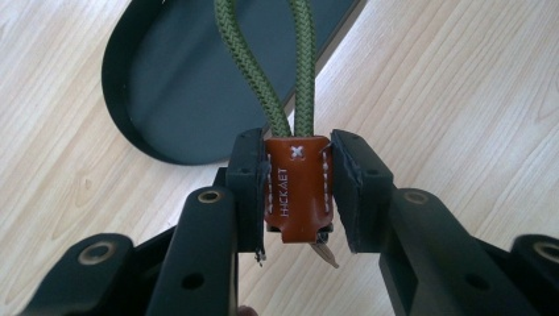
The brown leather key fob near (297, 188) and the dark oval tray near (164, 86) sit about 21.6 centimeters from each other.
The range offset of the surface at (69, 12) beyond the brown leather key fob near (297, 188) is 17.4 centimeters.
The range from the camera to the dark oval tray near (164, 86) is 26.7 centimeters.
